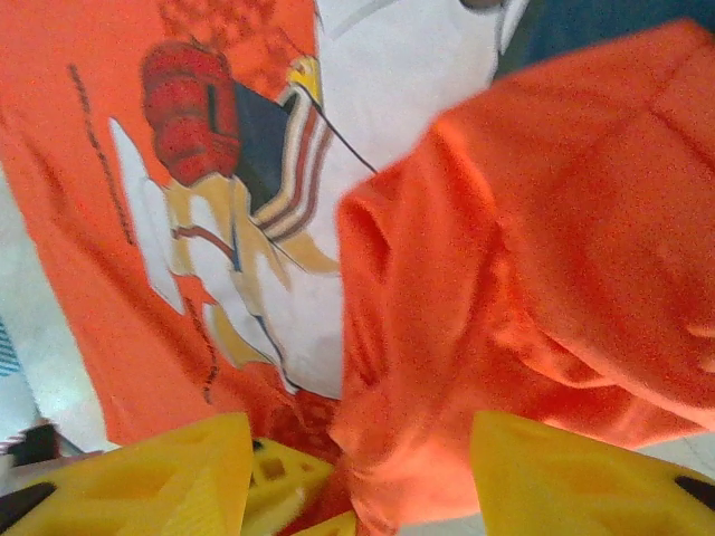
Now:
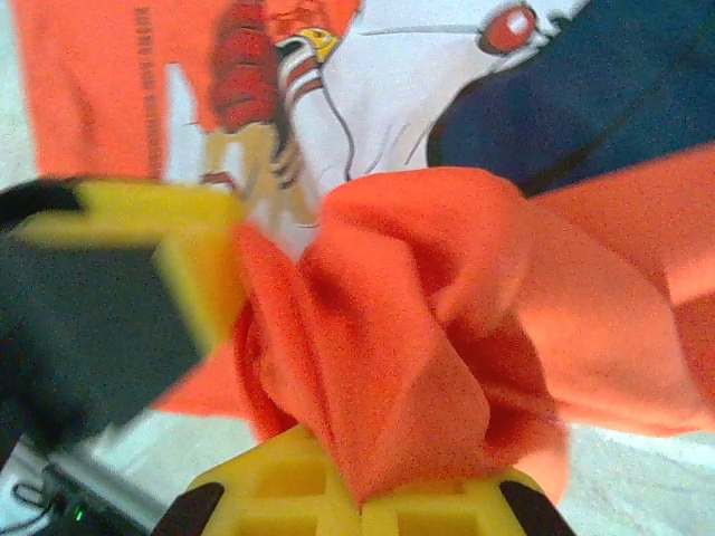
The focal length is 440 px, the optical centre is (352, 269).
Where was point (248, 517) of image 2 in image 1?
on the gripper
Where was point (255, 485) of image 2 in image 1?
on the gripper
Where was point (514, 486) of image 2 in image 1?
on the gripper
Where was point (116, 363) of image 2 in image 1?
out of view
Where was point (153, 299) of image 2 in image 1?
out of view
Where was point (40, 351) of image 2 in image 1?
out of view
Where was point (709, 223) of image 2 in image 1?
out of view
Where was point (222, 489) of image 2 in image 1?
on the gripper
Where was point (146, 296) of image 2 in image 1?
out of view
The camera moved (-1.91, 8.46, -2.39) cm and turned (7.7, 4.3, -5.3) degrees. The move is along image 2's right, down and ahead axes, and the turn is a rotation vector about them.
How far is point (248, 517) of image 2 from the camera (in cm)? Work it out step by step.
In image 1: it moves with the camera, so can't triangulate
Depth ≈ 5.7 cm
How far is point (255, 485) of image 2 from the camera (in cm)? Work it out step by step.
In image 1: it moves with the camera, so can't triangulate
Depth ≈ 6.4 cm
